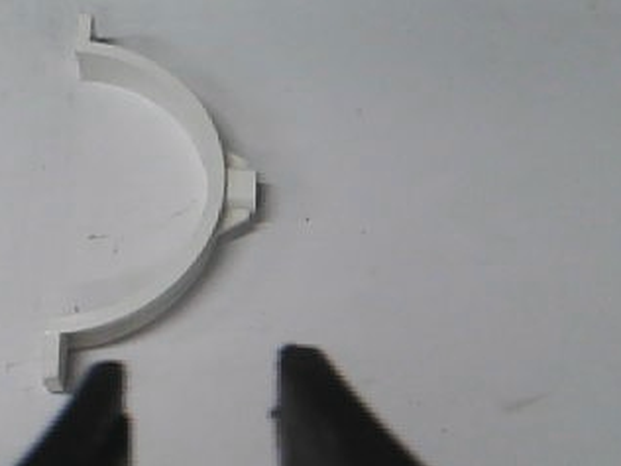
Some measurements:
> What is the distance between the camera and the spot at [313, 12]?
41 centimeters.
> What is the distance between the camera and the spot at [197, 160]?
38 centimeters.
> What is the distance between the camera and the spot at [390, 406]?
35 centimeters.
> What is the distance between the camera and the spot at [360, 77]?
40 centimeters.
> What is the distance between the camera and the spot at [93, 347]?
35 centimeters.
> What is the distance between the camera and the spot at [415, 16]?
42 centimeters.
